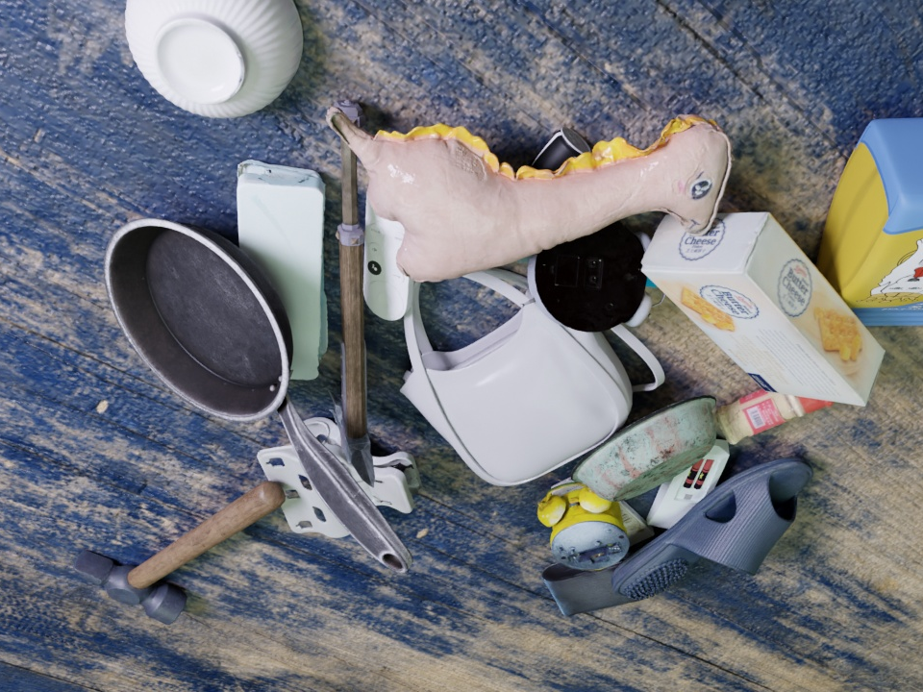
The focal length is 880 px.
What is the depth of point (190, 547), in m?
0.915
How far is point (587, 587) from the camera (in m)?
1.043
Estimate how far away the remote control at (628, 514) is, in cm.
97.7
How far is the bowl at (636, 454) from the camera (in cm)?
84.0
